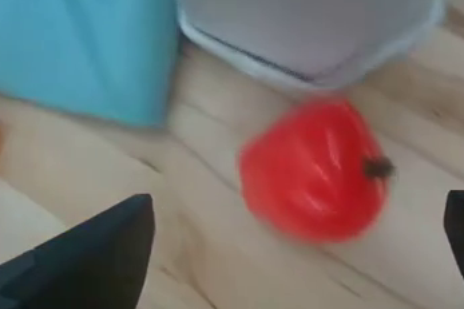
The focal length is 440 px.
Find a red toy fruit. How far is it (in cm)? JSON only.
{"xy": [316, 169], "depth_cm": 15.3}
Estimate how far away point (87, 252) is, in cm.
7.4
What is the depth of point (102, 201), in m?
0.211
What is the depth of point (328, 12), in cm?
14.4
